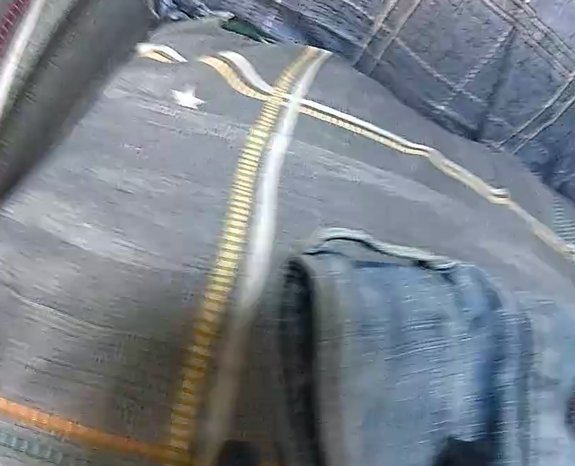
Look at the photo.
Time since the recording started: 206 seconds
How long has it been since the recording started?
It has been 206 seconds since the recording started.
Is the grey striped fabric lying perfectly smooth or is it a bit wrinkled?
The grey striped fabric is a bit wrinkled.
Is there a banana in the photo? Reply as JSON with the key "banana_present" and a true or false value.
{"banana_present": false}
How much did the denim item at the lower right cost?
The photo can't tell me how much the denim item cost.
which of the grey striped bedsheet @ (84, 307) and the spot at pixel (405, 353) does the camera see from farther away
the grey striped bedsheet @ (84, 307)
what depth is the spot at pixel (221, 168) at
No need to be exact.
approx. 186 millimetres
Find the distance between the spot at pixel (91, 224) and the camera. No need to be exact.
approx. 146 millimetres
